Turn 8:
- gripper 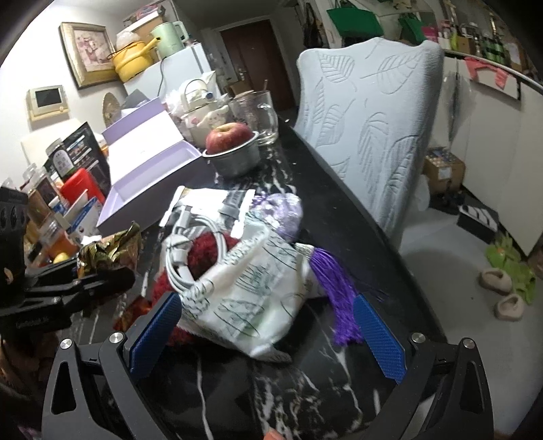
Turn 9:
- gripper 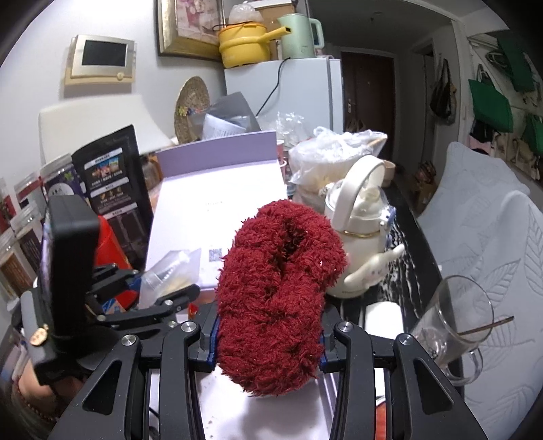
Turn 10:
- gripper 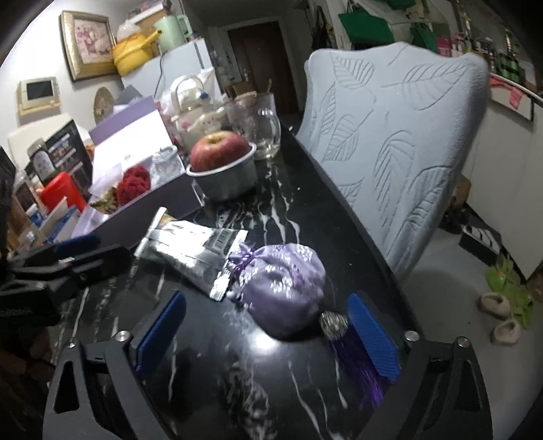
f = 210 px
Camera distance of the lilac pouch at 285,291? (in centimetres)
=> 11.6 cm
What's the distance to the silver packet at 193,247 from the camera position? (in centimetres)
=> 17.8 cm
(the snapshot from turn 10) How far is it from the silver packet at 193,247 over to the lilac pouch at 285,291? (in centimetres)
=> 10.0 cm
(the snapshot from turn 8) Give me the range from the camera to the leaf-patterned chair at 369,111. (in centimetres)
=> 30.4 cm
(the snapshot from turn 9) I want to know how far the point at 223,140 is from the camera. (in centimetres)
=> 33.5 cm
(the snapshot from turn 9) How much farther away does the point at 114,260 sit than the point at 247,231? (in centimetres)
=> 15.7 cm
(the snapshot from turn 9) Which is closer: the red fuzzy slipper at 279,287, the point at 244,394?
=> The red fuzzy slipper at 279,287
